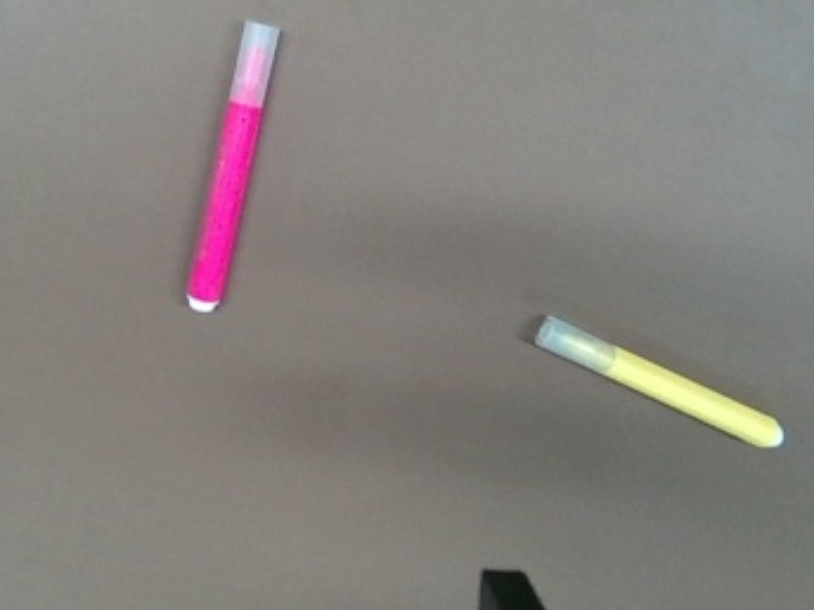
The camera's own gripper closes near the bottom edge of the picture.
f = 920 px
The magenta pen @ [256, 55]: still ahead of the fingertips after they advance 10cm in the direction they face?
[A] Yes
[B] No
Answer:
A
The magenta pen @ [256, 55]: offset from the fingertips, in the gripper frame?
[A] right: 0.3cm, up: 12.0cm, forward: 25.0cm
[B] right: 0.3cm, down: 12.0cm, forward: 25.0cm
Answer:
A
